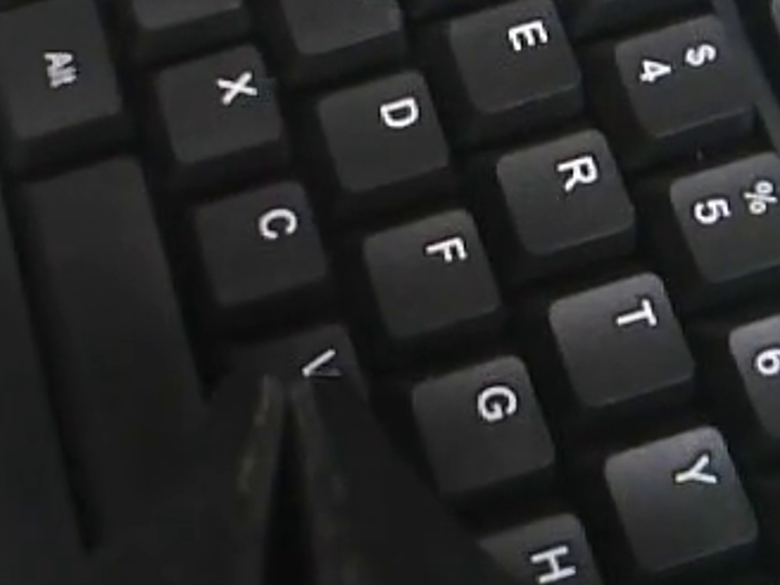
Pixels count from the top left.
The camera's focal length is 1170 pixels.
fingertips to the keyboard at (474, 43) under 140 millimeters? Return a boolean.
true
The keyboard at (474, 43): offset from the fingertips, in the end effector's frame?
right 26 millimeters / up 38 millimeters / forward 49 millimeters
